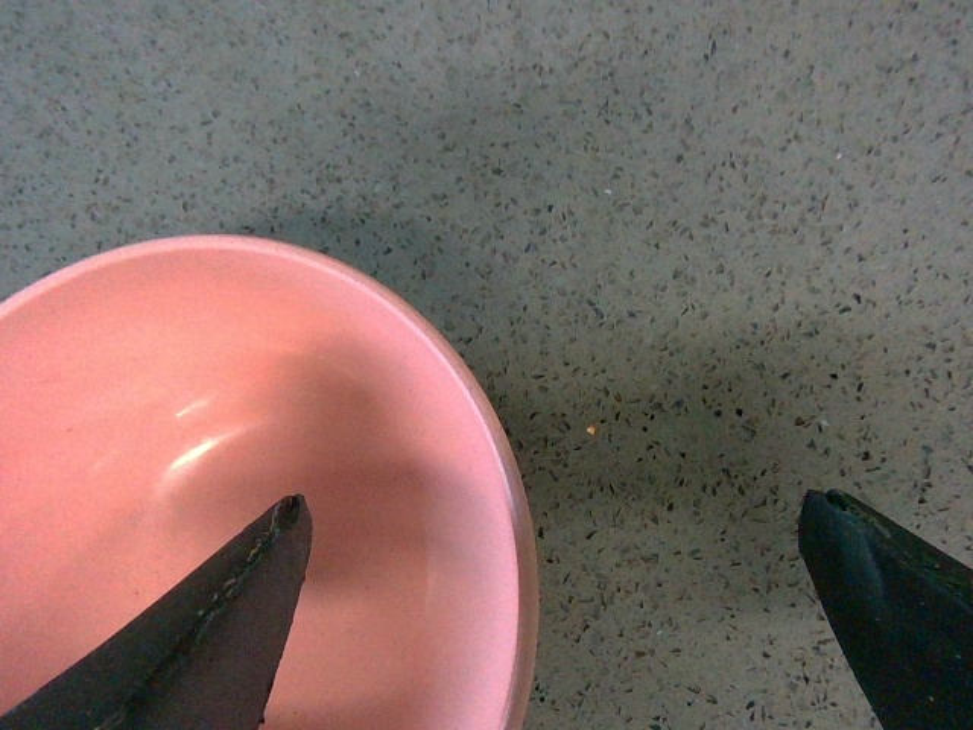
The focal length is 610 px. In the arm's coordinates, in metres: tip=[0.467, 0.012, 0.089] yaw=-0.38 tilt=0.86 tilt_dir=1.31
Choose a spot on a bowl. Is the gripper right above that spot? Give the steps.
Bowl: at (193, 379)
Going straight down, the gripper lands at: (534, 508)
Error right in the picture ≈ -0.086 m
Error up in the picture ≈ 0.036 m
Picture right, in the arm's axes = (cos(yaw), sin(yaw)) = (cos(-0.38), sin(-0.38)) = (0.929, -0.371)
Picture up, in the arm's axes = (-sin(yaw), cos(yaw)) = (0.371, 0.929)
Move = error right × picture right + error up × picture up = -0.086 × (0.929, -0.371) + 0.036 × (0.371, 0.929) = (-0.067, 0.065) m
Target = tip + move = (0.467, 0.012) + (-0.067, 0.065) = (0.400, 0.077) m
Length of the move = √((-0.067)² + 0.065²) = 0.093 m
Lined up (within 0.02 m)? 0.093 ≥ 0.02, so no
